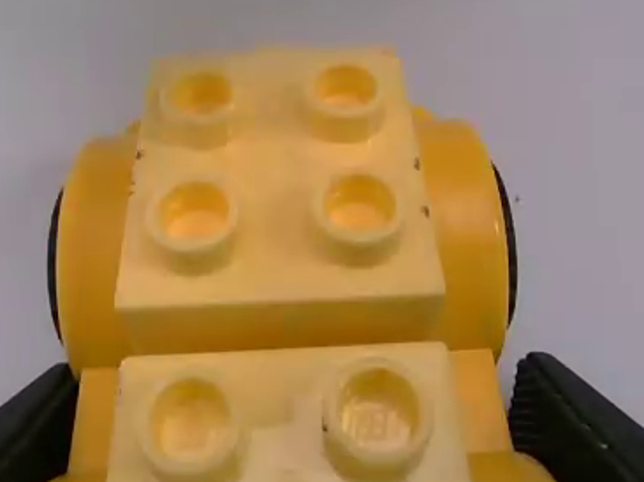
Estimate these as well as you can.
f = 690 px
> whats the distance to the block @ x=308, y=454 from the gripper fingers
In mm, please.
33
